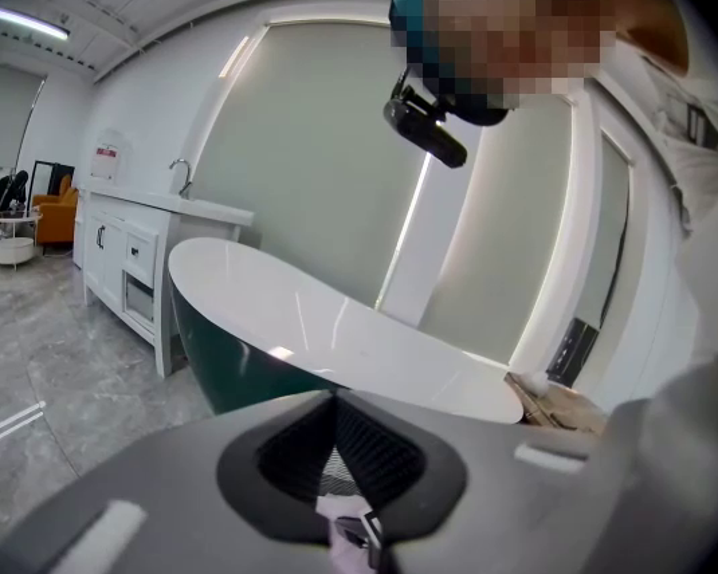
camera depth of the point at (228, 365) - 311 mm
the point at (250, 339)/the point at (234, 268) farther from lens - the point at (234, 268)
viewer distance to the point at (197, 327) - 297 mm
closer to camera (the point at (207, 166) vs the point at (430, 345)) - the point at (430, 345)
camera depth of the point at (450, 251) - 1103 mm
